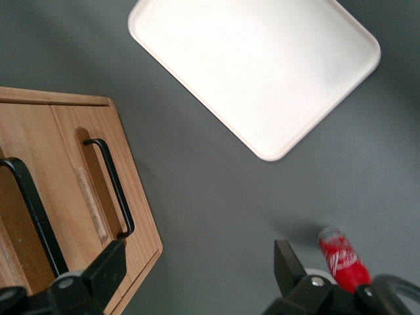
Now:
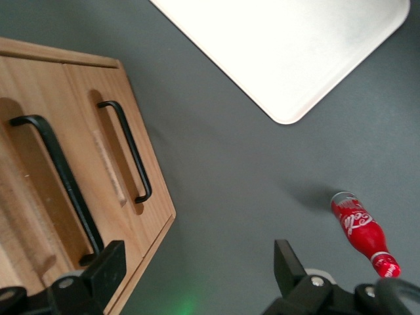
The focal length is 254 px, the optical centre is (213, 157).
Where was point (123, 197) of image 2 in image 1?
[104, 233]
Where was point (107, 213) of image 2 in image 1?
[85, 251]
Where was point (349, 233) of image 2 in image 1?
[334, 273]
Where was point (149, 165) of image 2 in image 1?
[135, 199]
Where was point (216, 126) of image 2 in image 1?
[202, 161]
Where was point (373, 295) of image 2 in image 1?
on the gripper
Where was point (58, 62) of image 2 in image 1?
[45, 103]
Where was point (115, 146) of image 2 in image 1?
[99, 182]
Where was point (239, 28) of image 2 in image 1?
[223, 69]
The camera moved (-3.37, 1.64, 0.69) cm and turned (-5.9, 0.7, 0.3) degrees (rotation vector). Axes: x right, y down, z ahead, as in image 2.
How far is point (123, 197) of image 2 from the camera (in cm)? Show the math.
In image 1: (104, 233)
Lens distortion: small
Corrected for the turn = (104, 233) rotated by (5.9, -0.7, -0.3) degrees = (103, 206)
Shift in x = 103 - 123 = -20 px
Pixels from centre = 103 - 213 = -110 px
Depth = (focal length * move right - pixels from centre * move ahead) / shift = (254 * (-3.37) - (-110) * 0.69) / (-20) = (-855.98 - (-75.9)) / (-20) = -780.08 / (-20) = 39.0 cm
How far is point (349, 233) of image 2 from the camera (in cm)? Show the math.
In image 1: (334, 273)
Lens distortion: small
Corrected for the turn = (334, 273) rotated by (5.9, -0.7, -0.3) degrees = (326, 242)
Shift in x = 326 - 349 = -23 px
Pixels from centre = 326 - 213 = 113 px
Depth = (focal length * move right - pixels from centre * move ahead) / shift = (254 * (-3.37) - 113 * 0.69) / (-23) = (-855.98 - 77.97) / (-23) = -933.95 / (-23) = 40.6 cm
